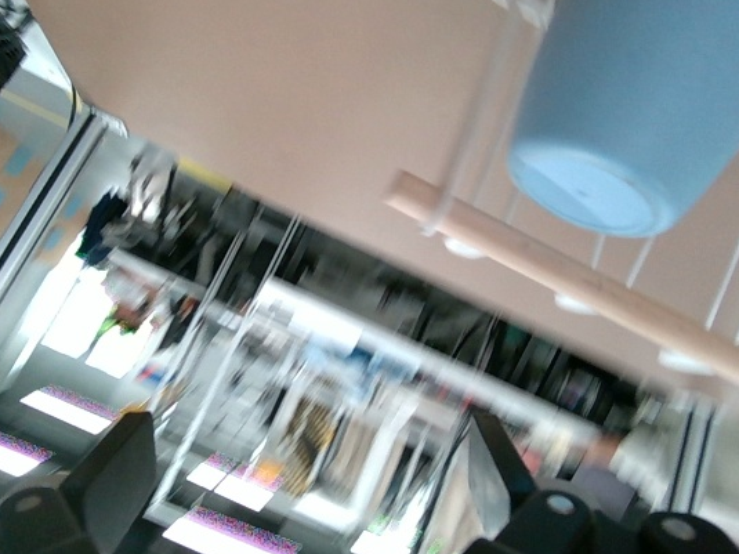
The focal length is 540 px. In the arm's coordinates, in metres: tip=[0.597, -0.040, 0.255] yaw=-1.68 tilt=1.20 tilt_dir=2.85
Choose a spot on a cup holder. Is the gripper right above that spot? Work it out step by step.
Cup holder: at (547, 272)
Where the gripper would land: (413, 210)
Offset right in the picture ≈ 0.053 m
Offset up in the picture ≈ -0.013 m
Picture right, in the arm's axes = (cos(yaw), sin(yaw)) = (cos(-1.68), sin(-1.68)) = (-0.109, -0.994)
Picture up, in the arm's axes = (-sin(yaw), cos(yaw)) = (0.994, -0.109)
Move = offset right * picture right + offset up * picture up = 0.053 * (-0.109, -0.994) + (-0.013) * (0.994, -0.109) = (-0.019, -0.051) m
New position = tip + move = (0.597, -0.040) + (-0.019, -0.051) = (0.578, -0.091) m
Length of the move = sqrt((-0.019)^2 + (-0.051)^2) = 0.054 m
Lined up (within 0.02 m)? 0.054 >= 0.02, so no
